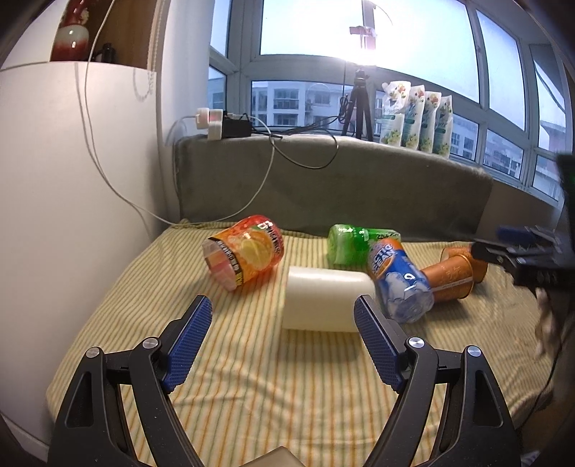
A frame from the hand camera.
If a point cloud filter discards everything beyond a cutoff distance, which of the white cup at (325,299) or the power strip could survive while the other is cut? The white cup.
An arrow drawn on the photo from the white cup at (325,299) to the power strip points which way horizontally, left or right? Left.
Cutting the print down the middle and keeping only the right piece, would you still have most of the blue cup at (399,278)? Yes.
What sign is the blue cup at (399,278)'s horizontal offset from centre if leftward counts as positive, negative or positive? Negative.
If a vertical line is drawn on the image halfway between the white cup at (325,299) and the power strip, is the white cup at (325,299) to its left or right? Right.
